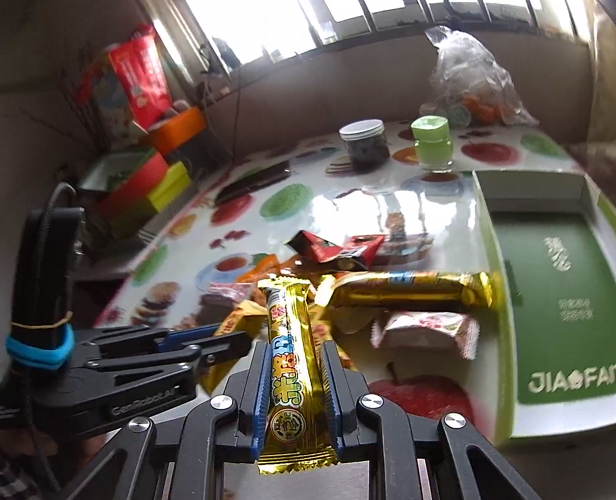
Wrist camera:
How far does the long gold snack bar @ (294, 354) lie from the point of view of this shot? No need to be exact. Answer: About 115 millimetres.
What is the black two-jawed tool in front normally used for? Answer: gripping and picking up objects
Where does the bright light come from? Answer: the window at the top
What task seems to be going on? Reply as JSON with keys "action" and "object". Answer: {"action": "picking up", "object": "gold-wrapped snack bar"}
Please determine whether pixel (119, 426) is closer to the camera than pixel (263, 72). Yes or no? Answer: Yes.
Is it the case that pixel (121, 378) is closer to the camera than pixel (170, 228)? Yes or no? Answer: Yes.
